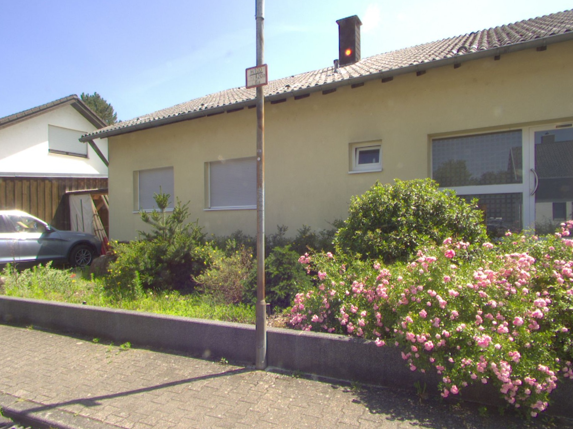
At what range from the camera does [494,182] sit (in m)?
7.00

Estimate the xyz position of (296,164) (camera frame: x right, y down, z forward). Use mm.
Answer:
(224, -1078, 8370)

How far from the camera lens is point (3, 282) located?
6.50 metres

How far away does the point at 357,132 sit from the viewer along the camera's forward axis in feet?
25.4

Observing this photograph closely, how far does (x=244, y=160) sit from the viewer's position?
30.3ft

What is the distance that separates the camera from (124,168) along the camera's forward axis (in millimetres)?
11122

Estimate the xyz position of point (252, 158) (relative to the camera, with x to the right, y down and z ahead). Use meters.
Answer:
(-0.84, -1.32, 9.13)

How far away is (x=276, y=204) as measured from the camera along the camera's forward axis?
8.61 m

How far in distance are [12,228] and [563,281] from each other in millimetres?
10877

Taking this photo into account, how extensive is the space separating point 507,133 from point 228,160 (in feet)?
19.7

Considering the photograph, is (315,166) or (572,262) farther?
(315,166)

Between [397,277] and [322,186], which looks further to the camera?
[322,186]

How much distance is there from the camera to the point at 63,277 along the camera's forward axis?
789cm

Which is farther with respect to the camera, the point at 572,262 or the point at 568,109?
the point at 568,109

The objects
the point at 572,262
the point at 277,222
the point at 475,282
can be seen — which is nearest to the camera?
the point at 475,282

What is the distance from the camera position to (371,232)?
15.7 feet

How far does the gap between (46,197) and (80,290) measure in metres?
7.65

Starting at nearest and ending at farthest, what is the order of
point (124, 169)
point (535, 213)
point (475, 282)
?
1. point (475, 282)
2. point (535, 213)
3. point (124, 169)

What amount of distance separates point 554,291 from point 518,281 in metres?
0.29

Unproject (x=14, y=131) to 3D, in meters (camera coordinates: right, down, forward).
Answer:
(-11.22, -3.32, 14.58)

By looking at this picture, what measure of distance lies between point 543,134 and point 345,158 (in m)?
3.36

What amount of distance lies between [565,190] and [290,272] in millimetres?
4886

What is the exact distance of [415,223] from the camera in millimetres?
4458
